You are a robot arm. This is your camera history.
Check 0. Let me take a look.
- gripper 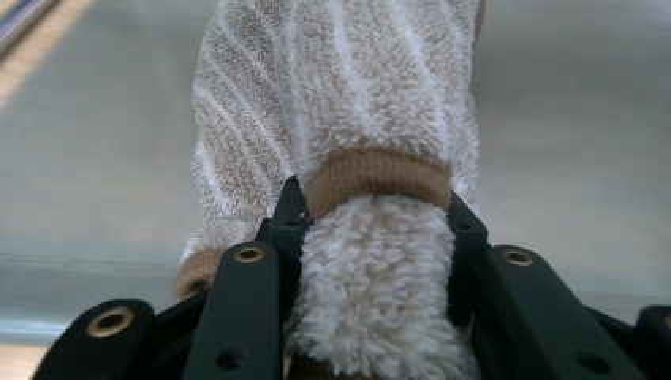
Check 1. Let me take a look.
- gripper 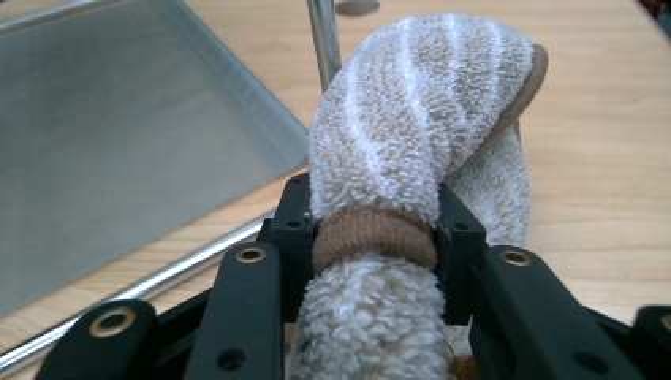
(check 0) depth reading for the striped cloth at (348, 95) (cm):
8.4
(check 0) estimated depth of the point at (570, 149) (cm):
13.9
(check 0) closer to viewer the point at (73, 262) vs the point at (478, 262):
point at (478, 262)
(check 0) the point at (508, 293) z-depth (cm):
6.1
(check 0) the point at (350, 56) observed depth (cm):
8.8
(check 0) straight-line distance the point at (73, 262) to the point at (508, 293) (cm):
12.9
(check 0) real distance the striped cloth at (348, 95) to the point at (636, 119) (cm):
14.3
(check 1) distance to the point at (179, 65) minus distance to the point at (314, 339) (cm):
24.5
